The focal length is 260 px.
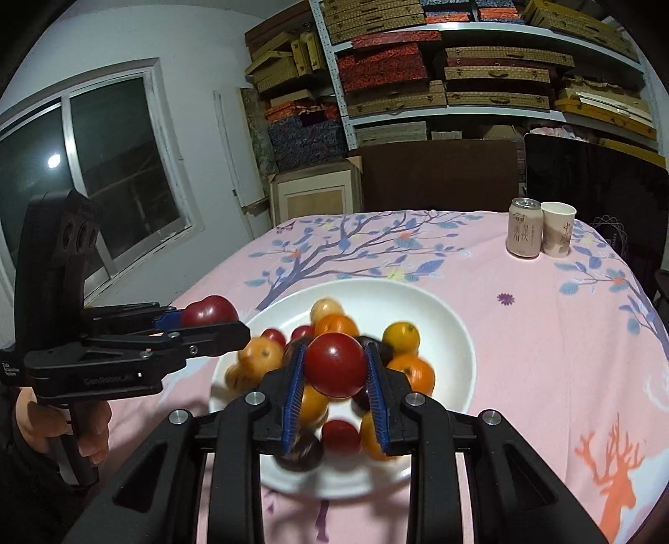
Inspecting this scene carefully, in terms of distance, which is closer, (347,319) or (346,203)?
(347,319)

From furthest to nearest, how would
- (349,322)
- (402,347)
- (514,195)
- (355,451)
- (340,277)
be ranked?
(514,195) → (340,277) → (349,322) → (402,347) → (355,451)

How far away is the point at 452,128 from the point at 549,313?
1.198 metres

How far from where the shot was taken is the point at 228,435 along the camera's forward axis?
0.056 meters

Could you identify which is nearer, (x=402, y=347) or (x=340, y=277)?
(x=402, y=347)

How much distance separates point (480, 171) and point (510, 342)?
1.107m

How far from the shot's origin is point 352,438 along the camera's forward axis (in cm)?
16.5

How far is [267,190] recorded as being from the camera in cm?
162.5

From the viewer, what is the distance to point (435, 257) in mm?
410

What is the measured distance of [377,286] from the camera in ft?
1.042

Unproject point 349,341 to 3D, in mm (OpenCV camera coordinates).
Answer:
(6, 25, 112)

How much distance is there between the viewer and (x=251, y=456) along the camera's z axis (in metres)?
0.051

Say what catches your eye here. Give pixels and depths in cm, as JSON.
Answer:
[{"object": "plate", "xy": [443, 310], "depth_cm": 25.0}, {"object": "small red tomato", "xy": [335, 364], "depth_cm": 10.2}]

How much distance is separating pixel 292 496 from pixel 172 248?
4.537 feet

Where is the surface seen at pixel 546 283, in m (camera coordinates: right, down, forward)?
(0.306, -0.003, 0.283)

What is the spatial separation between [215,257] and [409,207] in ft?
3.742

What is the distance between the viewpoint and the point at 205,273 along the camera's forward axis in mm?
1363

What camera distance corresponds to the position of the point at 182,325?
0.145 meters
